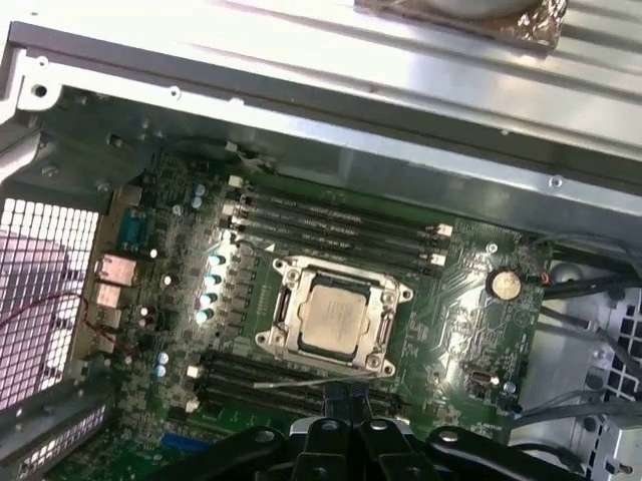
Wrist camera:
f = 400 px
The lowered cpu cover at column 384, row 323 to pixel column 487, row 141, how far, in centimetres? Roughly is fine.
~17 centimetres

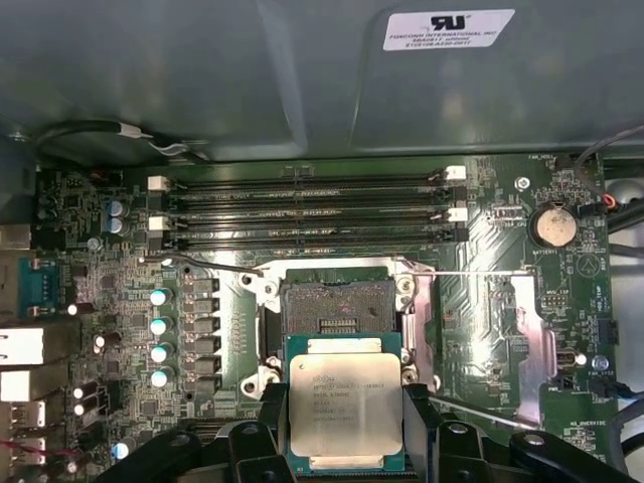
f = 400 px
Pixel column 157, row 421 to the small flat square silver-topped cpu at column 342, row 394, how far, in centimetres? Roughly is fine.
~11 centimetres

